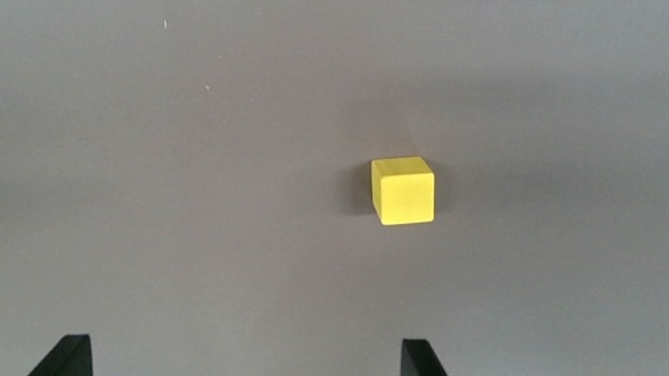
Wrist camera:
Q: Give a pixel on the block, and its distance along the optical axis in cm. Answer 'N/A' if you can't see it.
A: x=404, y=189, 47.8 centimeters
